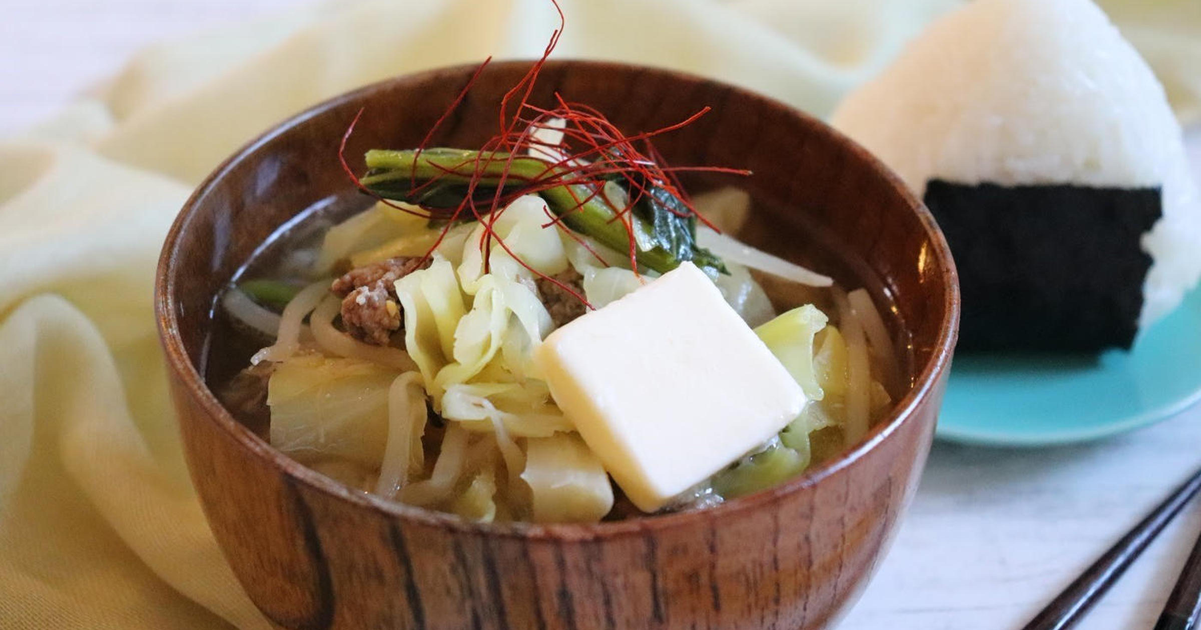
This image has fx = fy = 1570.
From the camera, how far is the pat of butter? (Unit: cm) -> Roughly 22.2 cm from the viewpoint.
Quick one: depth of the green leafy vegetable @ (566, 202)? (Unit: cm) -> The green leafy vegetable @ (566, 202) sits about 26.0 cm away.
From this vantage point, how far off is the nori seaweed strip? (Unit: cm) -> Roughly 32.3 cm from the viewpoint.
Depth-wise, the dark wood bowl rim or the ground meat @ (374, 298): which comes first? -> The dark wood bowl rim is nearer the lens.
